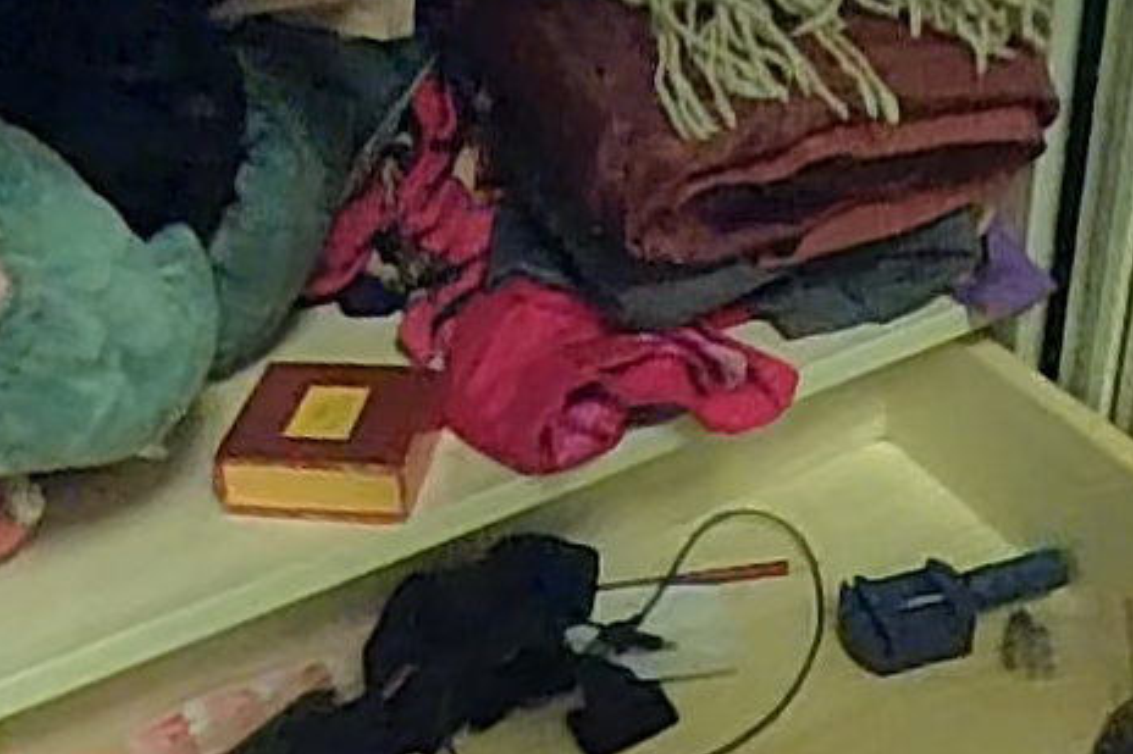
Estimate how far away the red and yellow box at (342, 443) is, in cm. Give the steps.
Edge pixels: (219, 443), (437, 443)
Physical span ≈ 9.4 cm
Apparent span = 437 - 219 = 218 px
Focal length ≈ 1520 px
Depth = focal length × physical span / apparent span = 1520 × 9.4 / 218 = 65.5 cm
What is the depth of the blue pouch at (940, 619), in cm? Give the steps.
Edge pixels: (836, 631), (1073, 577)
Physical span ≈ 11.7 cm
Apparent span = √((1073 - 836)² + (631 - 577)²) = 243 px
Depth = focal length × physical span / apparent span = 1520 × 11.7 / 243 = 73.2 cm
